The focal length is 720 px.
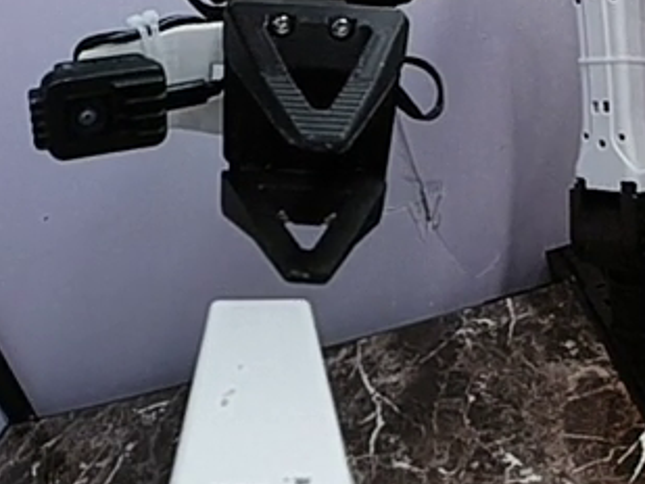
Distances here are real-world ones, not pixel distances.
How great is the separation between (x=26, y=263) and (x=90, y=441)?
249mm

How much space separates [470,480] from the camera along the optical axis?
520 mm

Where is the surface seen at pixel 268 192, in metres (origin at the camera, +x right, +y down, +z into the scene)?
(-0.021, -0.019, 0.278)

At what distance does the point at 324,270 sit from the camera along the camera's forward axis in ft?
0.781

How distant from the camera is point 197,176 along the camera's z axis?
79.6 centimetres

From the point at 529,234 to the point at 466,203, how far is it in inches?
3.37

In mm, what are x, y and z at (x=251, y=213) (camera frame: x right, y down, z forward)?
(-26, -10, 260)

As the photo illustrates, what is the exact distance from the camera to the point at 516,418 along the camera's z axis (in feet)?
1.870

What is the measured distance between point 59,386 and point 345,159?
2.512 feet

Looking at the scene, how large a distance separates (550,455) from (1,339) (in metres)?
0.722

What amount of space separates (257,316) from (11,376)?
84.2 cm

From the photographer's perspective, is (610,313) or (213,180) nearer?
(610,313)

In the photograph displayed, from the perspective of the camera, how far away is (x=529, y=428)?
0.553 m

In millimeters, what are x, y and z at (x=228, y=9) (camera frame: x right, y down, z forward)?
(-33, -84, 247)

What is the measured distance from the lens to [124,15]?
0.730 metres

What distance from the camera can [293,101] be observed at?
21.6 centimetres

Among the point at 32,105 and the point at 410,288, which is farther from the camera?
the point at 410,288

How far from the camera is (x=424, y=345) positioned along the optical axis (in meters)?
0.722

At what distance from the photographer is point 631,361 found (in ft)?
1.873

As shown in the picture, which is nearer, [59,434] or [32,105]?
[32,105]

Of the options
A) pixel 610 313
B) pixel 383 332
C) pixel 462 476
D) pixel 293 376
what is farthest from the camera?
pixel 383 332

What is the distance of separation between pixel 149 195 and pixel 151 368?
0.238 metres

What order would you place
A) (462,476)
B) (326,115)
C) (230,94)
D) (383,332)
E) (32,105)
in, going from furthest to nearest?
(383,332) → (462,476) → (230,94) → (32,105) → (326,115)
